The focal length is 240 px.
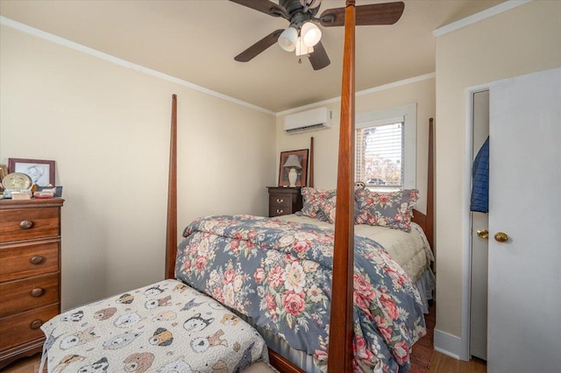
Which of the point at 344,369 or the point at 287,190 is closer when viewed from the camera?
the point at 344,369

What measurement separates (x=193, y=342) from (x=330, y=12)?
5.97ft

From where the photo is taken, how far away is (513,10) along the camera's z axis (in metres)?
1.58

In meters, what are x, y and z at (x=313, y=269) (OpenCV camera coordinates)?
(0.15, 0.38, 1.12)

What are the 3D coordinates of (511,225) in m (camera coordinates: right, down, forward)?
(1.39, 0.23, 1.47)

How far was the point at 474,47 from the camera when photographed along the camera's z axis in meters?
1.71

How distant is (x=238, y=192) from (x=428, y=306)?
262 centimetres

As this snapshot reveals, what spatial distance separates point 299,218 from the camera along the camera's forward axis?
2.87 meters

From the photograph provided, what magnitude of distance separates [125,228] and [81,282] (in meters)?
0.56

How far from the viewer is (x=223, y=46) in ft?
7.16

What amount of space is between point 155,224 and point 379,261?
2.39 meters

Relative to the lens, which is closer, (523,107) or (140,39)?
(523,107)

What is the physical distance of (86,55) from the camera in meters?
2.21

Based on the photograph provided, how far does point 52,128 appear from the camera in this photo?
204cm

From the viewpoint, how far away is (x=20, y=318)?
1.60 m

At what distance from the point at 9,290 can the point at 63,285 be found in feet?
1.92

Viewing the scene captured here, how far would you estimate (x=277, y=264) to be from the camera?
4.09 feet

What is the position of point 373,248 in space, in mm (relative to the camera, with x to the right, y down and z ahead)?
(499, 330, 1302)

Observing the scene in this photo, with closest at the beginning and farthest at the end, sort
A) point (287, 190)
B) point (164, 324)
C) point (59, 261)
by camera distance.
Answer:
point (164, 324)
point (59, 261)
point (287, 190)

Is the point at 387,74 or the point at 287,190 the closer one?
the point at 387,74

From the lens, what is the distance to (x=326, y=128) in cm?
345

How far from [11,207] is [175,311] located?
1.30 m

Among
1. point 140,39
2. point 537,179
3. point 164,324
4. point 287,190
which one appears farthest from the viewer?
point 287,190
